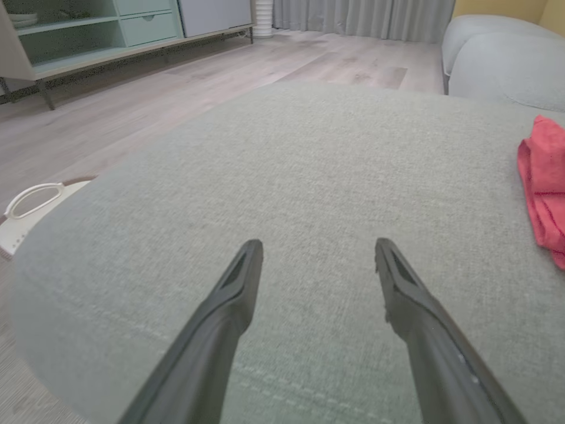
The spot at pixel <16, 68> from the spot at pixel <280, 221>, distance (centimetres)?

172 centimetres.

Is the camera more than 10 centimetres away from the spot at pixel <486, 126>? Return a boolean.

True

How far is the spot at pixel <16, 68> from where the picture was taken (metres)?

1.32 metres.

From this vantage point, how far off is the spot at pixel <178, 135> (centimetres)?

33 centimetres.

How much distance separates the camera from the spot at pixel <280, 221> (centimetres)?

20 centimetres.

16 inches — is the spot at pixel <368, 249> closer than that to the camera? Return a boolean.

True

